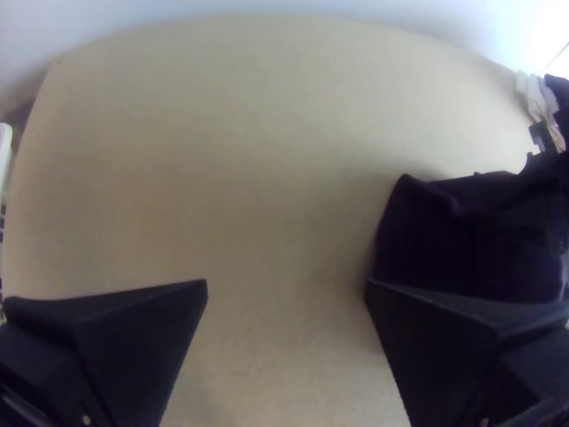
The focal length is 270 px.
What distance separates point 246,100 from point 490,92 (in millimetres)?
500

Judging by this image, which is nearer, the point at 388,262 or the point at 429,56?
the point at 388,262

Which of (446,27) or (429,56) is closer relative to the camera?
(429,56)

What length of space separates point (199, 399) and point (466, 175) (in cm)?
41.3

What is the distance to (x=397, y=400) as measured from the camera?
213 millimetres

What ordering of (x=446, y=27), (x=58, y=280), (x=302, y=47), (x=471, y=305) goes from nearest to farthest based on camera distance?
(x=471, y=305)
(x=58, y=280)
(x=302, y=47)
(x=446, y=27)

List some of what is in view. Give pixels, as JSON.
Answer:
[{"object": "t-shirt", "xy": [438, 238]}]

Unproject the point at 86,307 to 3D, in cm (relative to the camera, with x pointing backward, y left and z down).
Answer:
(-4.9, 4.7, 2.2)

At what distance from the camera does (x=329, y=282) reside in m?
0.244

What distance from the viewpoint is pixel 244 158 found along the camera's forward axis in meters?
0.273

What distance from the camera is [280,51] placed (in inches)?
13.21

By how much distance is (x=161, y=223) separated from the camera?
24.0 centimetres

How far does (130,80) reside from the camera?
0.955 ft

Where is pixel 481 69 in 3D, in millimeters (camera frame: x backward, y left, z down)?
(-434, -448, -332)

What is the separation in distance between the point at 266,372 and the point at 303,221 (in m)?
0.145

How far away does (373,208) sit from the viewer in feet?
0.903

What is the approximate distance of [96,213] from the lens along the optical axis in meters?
0.233

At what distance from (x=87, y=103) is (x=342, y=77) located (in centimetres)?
35.0
